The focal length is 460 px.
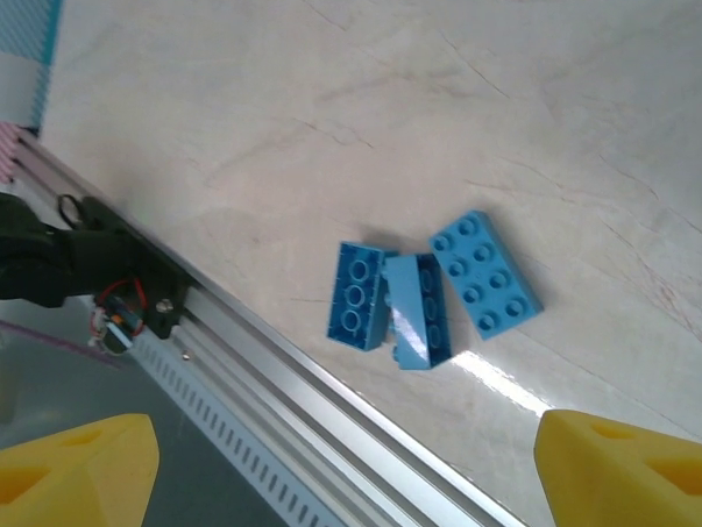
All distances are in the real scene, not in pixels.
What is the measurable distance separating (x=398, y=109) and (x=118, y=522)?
263 mm

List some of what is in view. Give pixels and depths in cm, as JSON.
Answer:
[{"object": "aluminium rail", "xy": [319, 413], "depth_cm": 33.1}, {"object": "blue legos", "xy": [430, 291], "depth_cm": 26.0}]

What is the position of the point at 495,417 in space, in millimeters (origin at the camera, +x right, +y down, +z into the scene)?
(82, 87, 261)

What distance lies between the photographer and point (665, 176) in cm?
21.4

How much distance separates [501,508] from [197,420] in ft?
0.877

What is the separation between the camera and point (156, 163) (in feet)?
1.408

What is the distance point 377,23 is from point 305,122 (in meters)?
0.081

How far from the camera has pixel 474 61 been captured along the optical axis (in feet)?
0.856

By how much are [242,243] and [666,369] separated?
288 mm

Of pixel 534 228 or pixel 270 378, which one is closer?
pixel 534 228

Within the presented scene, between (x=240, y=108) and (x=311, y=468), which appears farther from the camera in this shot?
(x=240, y=108)

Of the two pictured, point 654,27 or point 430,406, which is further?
point 430,406

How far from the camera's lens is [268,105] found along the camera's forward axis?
0.349 meters

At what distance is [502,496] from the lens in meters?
0.260

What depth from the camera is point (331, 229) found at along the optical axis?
1.049 ft

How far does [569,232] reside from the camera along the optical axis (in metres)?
0.237

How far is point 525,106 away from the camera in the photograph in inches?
9.71

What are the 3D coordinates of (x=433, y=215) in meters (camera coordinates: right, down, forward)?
(0.050, -0.029, 0.277)
